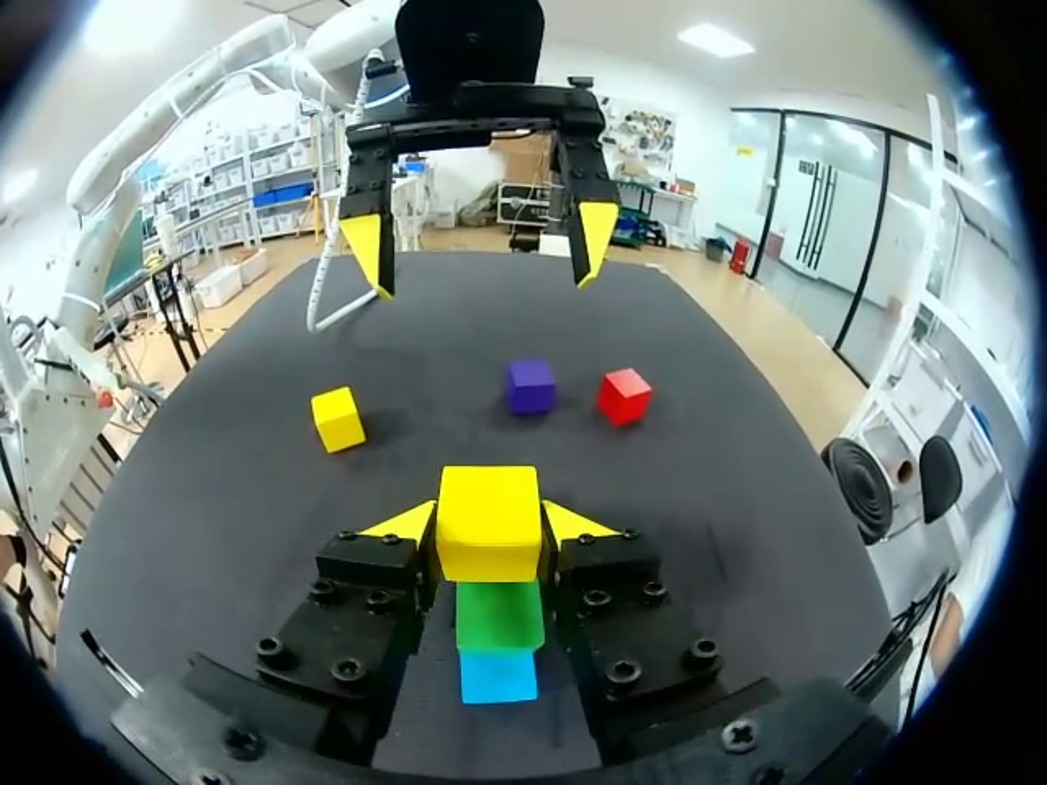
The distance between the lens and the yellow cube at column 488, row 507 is 10 centimetres.
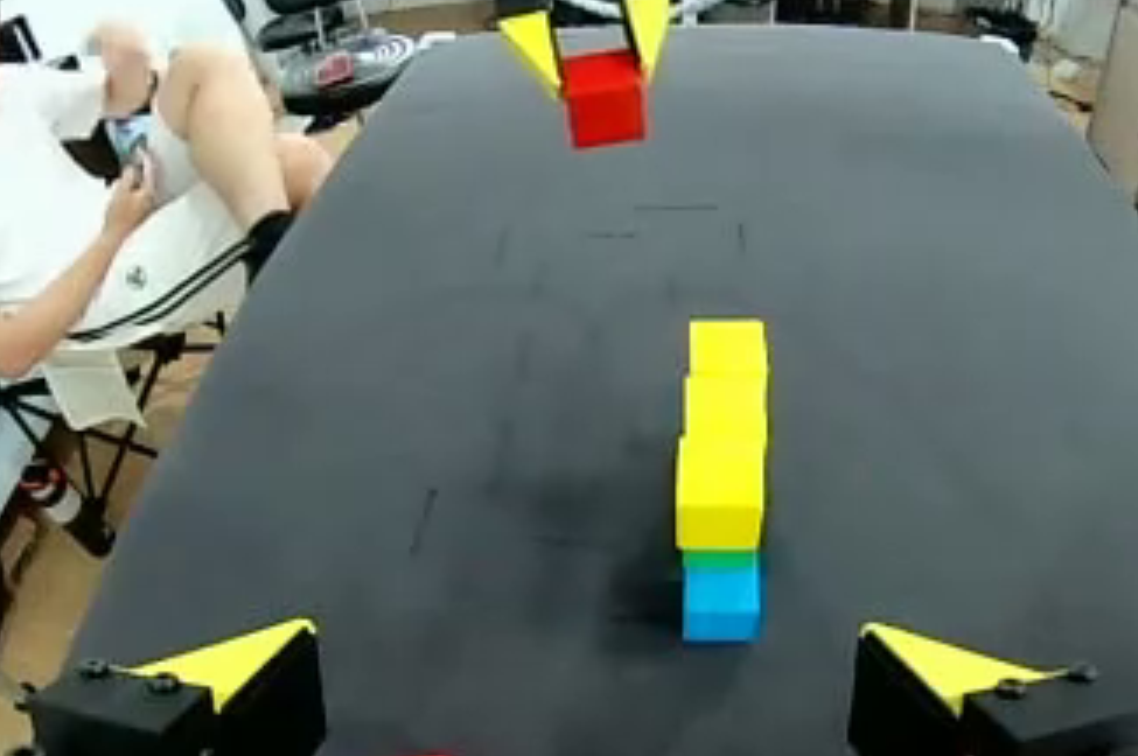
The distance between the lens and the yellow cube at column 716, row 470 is 25 centimetres.
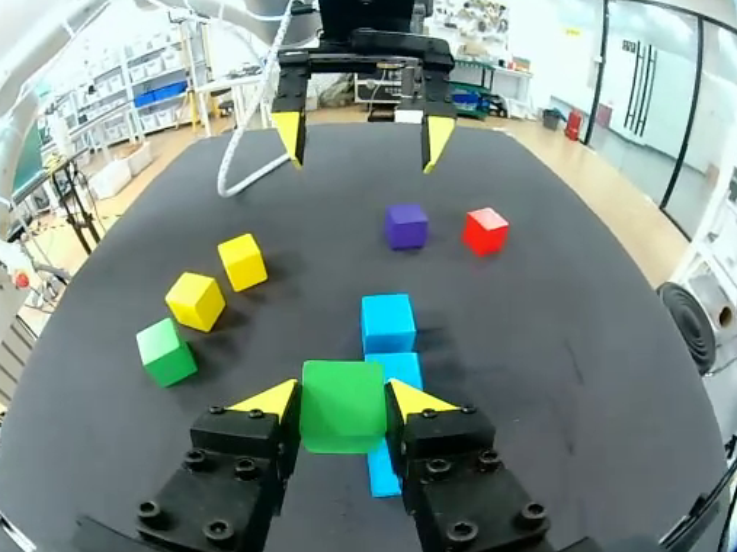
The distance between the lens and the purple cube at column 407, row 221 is 26 centimetres.
